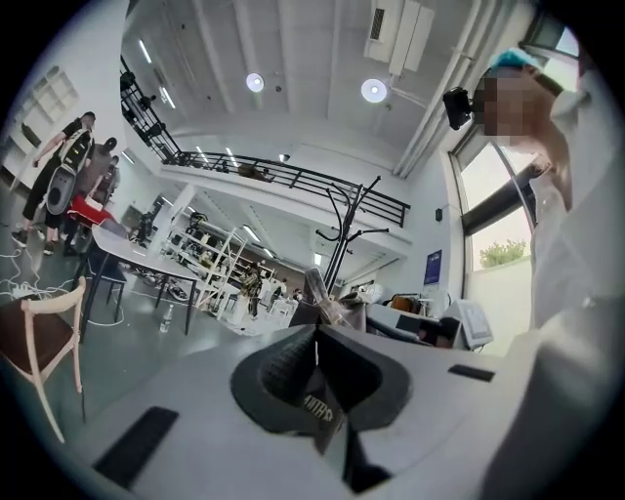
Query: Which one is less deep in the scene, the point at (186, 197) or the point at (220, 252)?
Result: the point at (220, 252)
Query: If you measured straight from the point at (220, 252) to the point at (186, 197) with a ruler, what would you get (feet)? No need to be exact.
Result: 7 ft
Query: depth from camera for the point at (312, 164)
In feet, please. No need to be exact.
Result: 12 ft
